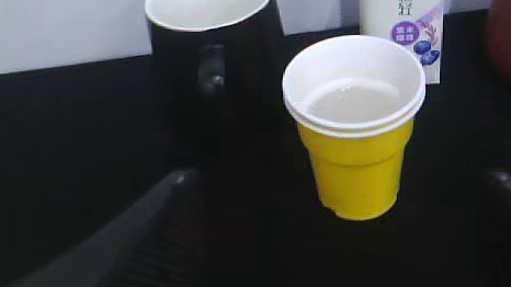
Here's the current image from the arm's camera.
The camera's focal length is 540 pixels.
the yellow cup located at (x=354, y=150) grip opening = 55 millimetres
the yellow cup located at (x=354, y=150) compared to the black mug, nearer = the yellow cup
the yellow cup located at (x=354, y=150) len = 99 millimetres
